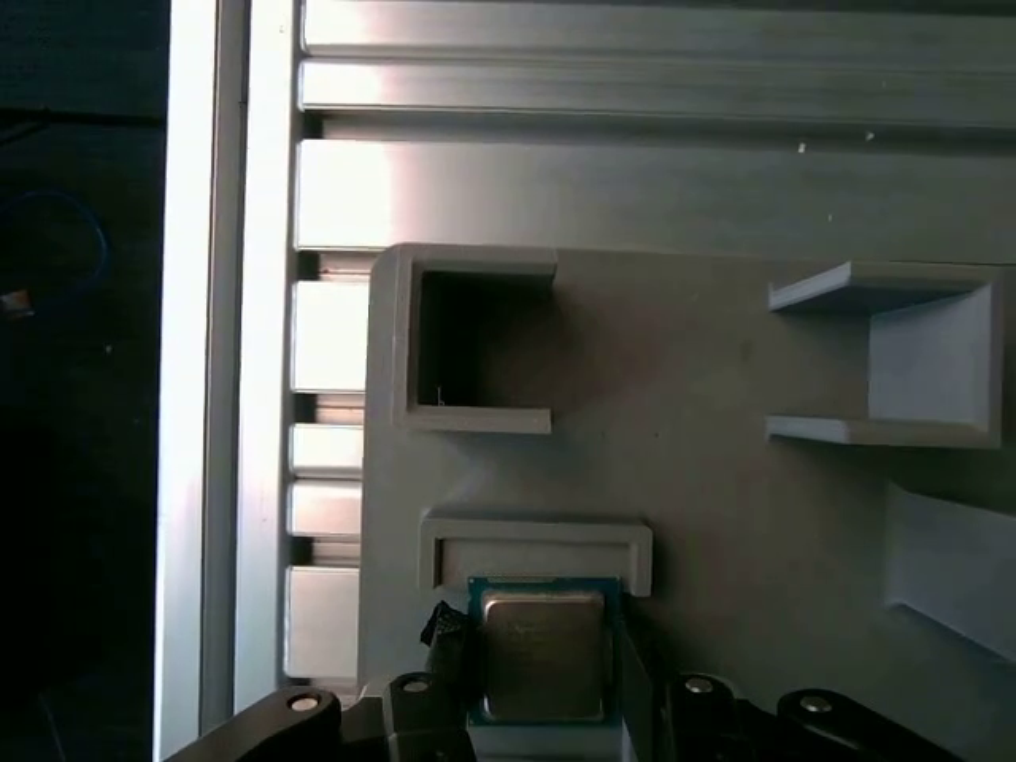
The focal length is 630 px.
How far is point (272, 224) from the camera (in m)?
0.176
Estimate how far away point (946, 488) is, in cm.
16.8
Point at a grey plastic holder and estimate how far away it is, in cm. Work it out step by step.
Location: (932, 316)
Edge pixels: (884, 444), (886, 263)
Apparent size = √((886 - 884)² + (444 - 263)²) = 181 px
True size ≈ 3.8 cm
Depth = focal length · true size / apparent size = 630 · 3.8 / 181 = 13.2 cm
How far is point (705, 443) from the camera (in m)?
0.169
